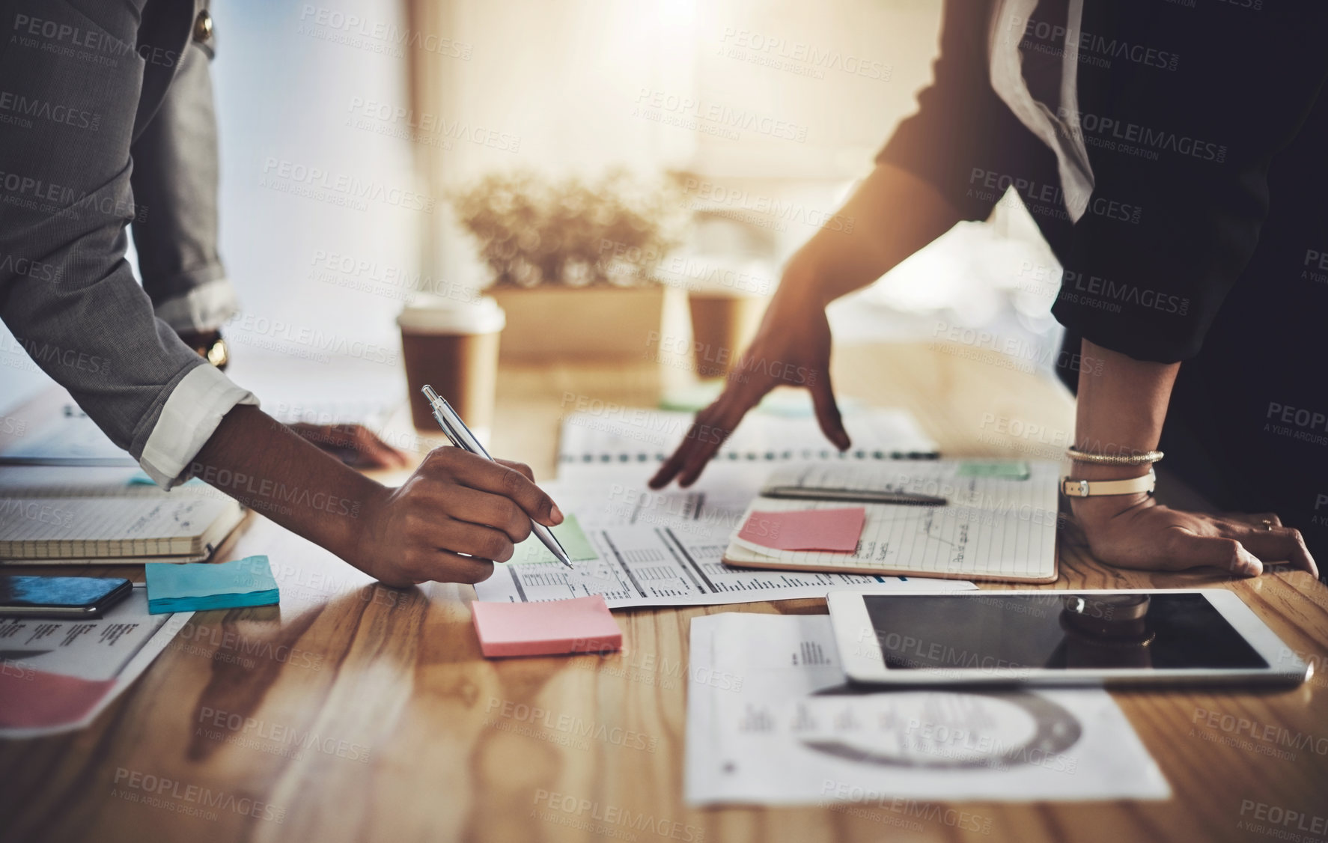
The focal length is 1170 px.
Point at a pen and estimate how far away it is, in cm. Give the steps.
Position in the image: (853, 495)
Edges: (761, 490), (948, 502)
Span in the image = √((948 - 761)² + (502 - 490)²) = 187 px
True span ≈ 12.1 cm
Depth = focal length · true span / span in the image = 1170 · 12.1 / 187 = 75.7 cm
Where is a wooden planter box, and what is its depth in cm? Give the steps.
Position in the image: (583, 322)
Edges: (504, 329), (684, 314)
Span in the image = √((684 - 504)² + (329 - 314)²) = 181 px
True span ≈ 18.6 cm
Depth = focal length · true span / span in the image = 1170 · 18.6 / 181 = 120.2 cm
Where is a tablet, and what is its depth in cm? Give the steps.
Position in the image: (1060, 640)
Edges: (837, 632), (1307, 668)
Span in the image = √((1307 - 837)² + (668 - 632)²) = 471 px
True span ≈ 22.2 cm
Depth = focal length · true span / span in the image = 1170 · 22.2 / 471 = 55.1 cm
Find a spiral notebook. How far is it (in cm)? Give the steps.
Position in the image: (744, 442)
Edges: (561, 437), (935, 442)
Span in the image = √((935 - 561)² + (442 - 437)²) = 374 px
True span ≈ 30.6 cm
Depth = focal length · true span / span in the image = 1170 · 30.6 / 374 = 95.7 cm
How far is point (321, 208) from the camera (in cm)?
156.4
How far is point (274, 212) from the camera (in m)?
1.530
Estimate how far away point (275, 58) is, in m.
1.498
